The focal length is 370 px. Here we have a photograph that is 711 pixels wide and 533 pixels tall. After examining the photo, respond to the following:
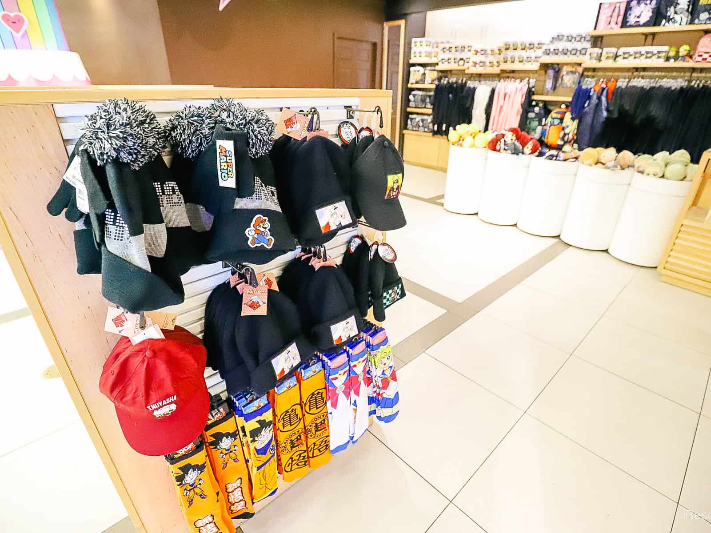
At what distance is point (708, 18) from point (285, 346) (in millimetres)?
5890

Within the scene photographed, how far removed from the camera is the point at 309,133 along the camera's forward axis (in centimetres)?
105

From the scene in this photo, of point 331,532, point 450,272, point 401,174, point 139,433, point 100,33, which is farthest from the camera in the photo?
point 100,33

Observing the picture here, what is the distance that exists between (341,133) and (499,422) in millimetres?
1577

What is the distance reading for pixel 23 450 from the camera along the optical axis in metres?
1.77

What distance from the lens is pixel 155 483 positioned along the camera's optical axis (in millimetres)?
1220

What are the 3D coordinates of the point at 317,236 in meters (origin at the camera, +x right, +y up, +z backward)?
(-0.10, 0.08, -1.04)

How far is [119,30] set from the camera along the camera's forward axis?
14.8 ft

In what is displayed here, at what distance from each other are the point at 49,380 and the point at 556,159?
4429 millimetres

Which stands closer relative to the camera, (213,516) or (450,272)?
(213,516)

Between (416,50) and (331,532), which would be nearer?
(331,532)

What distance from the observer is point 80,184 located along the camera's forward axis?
727mm

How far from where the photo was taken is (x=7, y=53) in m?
2.23

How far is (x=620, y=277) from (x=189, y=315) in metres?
3.51

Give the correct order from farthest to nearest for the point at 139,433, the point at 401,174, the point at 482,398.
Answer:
the point at 482,398
the point at 401,174
the point at 139,433

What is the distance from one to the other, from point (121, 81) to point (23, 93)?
5087 millimetres

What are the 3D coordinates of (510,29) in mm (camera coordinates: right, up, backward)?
(2503, 3828, -5892)

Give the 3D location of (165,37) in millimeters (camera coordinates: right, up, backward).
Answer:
(-2284, 2757, -4512)

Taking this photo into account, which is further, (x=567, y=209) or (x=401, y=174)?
(x=567, y=209)

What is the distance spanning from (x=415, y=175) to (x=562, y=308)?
4.40 metres

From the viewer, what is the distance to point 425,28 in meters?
7.05

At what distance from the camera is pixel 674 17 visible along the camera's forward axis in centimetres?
420

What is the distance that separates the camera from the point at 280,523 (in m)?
1.44
